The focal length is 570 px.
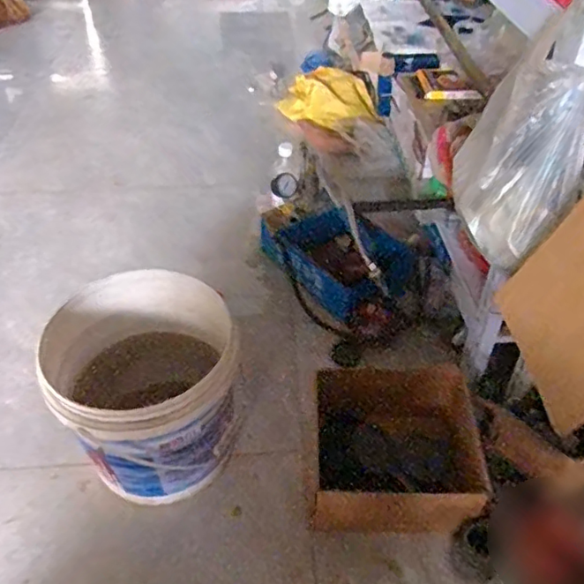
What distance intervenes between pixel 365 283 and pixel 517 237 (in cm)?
40.4

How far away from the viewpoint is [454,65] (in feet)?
4.58

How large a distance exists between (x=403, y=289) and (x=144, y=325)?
1.608ft

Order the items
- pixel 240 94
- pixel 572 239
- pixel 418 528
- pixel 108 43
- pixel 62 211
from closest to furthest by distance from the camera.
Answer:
pixel 572 239 < pixel 418 528 < pixel 62 211 < pixel 240 94 < pixel 108 43

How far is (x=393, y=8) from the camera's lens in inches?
63.28

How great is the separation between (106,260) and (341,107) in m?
0.79

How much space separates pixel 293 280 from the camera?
1.15m

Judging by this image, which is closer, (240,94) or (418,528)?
(418,528)

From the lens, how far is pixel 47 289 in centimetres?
120.3

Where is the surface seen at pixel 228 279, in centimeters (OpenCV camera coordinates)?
(-13.2, -2.6, 118.4)

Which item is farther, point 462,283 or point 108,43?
point 108,43

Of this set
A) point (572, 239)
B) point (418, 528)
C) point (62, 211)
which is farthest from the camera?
point (62, 211)

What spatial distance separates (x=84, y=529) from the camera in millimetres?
835

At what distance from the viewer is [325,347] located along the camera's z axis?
3.494ft

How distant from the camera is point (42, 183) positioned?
148.8cm

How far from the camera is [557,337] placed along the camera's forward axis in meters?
0.60

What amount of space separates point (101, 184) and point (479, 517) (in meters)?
1.19

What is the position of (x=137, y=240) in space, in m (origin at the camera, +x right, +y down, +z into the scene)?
(-0.357, -0.119, 1.319)

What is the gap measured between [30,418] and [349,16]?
1.45m

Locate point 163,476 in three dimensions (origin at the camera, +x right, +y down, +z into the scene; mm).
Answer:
(-177, 256, 791)

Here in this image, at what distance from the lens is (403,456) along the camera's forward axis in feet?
2.84

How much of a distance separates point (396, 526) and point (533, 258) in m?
0.43

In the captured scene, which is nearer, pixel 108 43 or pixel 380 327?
pixel 380 327
